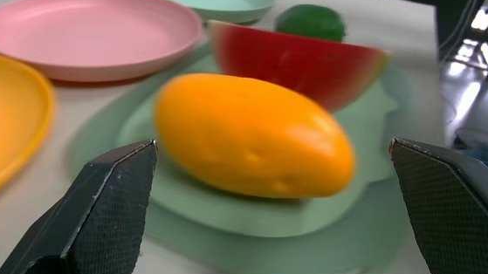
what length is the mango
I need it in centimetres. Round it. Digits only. 10
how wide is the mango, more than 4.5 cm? Yes
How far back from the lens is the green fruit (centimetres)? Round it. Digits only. 33
